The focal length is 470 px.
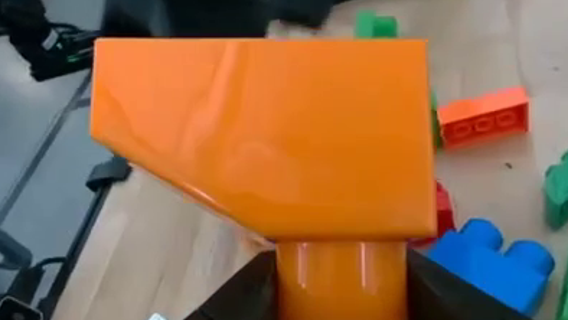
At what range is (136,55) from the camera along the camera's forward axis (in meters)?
0.092

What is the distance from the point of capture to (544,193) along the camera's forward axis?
297 millimetres

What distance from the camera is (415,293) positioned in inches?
3.36

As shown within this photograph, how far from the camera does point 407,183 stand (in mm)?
86

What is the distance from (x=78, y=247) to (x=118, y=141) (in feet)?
1.426

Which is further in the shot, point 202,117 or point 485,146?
point 485,146

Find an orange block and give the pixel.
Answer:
(274, 143)

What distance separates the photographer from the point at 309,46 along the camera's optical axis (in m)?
0.091

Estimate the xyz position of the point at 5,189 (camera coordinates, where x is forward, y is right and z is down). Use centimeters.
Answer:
(220.2, -131.8, 14.1)

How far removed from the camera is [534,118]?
364 mm

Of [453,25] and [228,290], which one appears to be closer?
[228,290]

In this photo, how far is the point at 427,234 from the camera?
0.283 feet

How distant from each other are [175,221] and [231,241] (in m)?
0.074

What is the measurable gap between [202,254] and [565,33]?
1.215ft

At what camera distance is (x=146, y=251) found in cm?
43.5

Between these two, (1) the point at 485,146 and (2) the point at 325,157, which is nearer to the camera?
(2) the point at 325,157

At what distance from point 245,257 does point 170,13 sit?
253 millimetres

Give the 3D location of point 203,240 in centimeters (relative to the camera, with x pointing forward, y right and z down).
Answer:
(41.7, -7.2, 7.2)
